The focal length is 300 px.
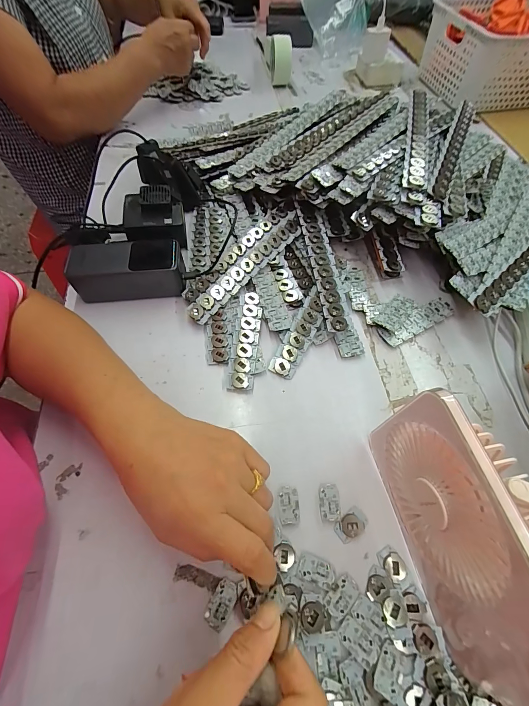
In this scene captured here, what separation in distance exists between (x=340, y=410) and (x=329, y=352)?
7.1 centimetres

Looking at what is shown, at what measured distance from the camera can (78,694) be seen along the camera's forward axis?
214mm

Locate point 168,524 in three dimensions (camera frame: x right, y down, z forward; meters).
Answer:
(-0.063, 0.113, 0.197)

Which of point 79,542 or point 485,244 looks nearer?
point 79,542

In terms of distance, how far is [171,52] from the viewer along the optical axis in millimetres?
570

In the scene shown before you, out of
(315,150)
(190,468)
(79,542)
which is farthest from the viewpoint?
(315,150)

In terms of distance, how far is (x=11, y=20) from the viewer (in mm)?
460

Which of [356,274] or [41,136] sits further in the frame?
[41,136]

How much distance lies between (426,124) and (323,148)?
0.483 feet

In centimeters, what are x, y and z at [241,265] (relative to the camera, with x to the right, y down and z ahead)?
(-3.0, -11.4, 39.0)

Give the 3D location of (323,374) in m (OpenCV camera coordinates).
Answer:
(0.067, 0.025, 0.343)

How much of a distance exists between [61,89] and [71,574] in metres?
0.727

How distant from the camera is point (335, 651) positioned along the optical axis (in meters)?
0.225

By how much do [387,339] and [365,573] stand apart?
0.783ft

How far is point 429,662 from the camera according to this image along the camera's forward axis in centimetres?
22.0

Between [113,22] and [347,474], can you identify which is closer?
[347,474]

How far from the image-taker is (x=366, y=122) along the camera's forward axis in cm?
45.0

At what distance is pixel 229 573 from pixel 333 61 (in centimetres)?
107.6

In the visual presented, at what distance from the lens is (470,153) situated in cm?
43.3

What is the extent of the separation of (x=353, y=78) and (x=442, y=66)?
0.626ft

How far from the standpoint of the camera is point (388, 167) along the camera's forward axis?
39.6cm

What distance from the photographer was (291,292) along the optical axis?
0.385m

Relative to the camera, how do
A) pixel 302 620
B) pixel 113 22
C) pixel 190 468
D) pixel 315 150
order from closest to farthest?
pixel 190 468
pixel 302 620
pixel 315 150
pixel 113 22
